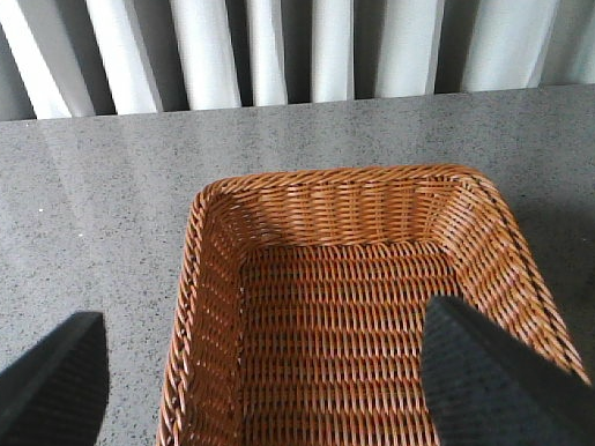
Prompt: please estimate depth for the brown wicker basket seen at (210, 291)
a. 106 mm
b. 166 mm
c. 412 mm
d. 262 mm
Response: c

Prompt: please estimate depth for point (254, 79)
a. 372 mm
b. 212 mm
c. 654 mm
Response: c

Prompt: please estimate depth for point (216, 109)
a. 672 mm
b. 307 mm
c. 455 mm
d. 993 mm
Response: a

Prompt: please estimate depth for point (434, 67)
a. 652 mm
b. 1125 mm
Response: a

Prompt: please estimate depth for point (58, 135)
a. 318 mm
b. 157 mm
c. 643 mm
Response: c

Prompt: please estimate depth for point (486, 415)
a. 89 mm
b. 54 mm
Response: a

